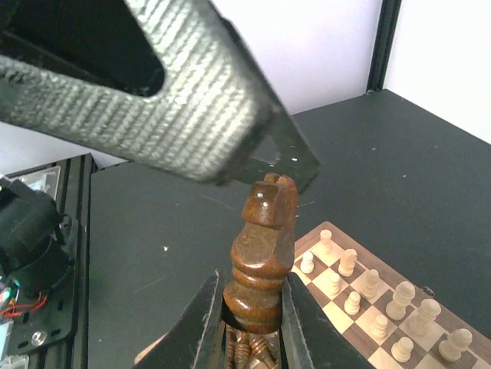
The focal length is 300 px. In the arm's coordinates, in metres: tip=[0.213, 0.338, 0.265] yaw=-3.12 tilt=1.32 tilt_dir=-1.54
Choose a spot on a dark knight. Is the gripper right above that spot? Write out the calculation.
Dark knight: pixel (261, 261)
Going straight down, the gripper lands at: (251, 290)
Offset right in the image ≈ 0.005 m
Offset up in the image ≈ -0.011 m, after correcting for the viewing angle (in raw pixels, the point is above the landing spot)
Image right, in the arm's axes = (cos(yaw), sin(yaw)) = (cos(-3.12), sin(-3.12)) = (-1.000, -0.022)
Image up, in the arm's axes = (-sin(yaw), cos(yaw)) = (0.022, -1.000)
Move = offset right * image right + offset up * image up = 0.005 * (-1.000, -0.022) + (-0.011) * (0.022, -1.000) = (-0.005, 0.011) m
Target = tip + move = (0.213, 0.338) + (-0.005, 0.011) = (0.208, 0.349) m
Length of the move = sqrt((-0.005)^2 + 0.011^2) = 0.012 m
Lined up (within 0.02 m)? 0.012 < 0.02, so yes
